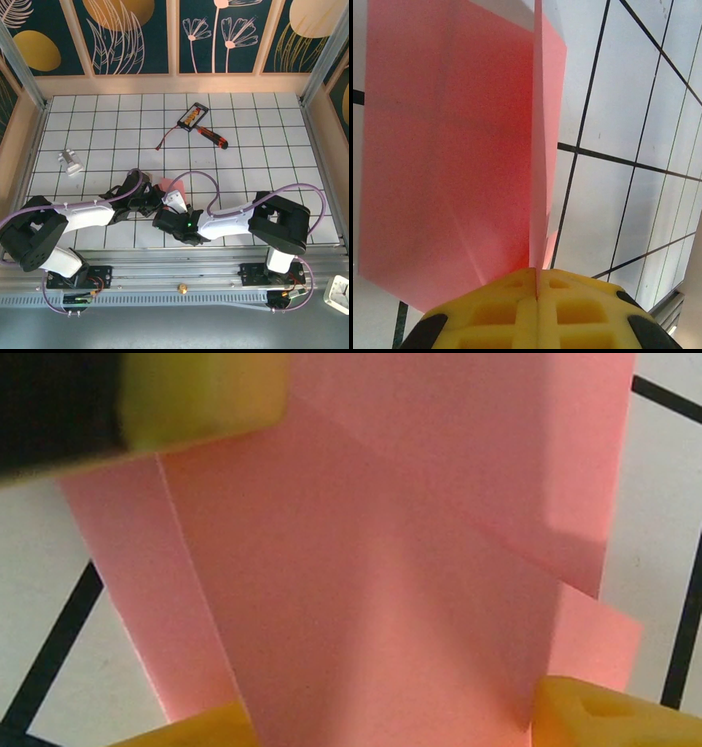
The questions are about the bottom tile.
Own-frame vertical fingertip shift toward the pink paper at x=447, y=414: up
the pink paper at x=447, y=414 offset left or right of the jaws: right: 4 mm
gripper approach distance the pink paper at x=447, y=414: 42 mm
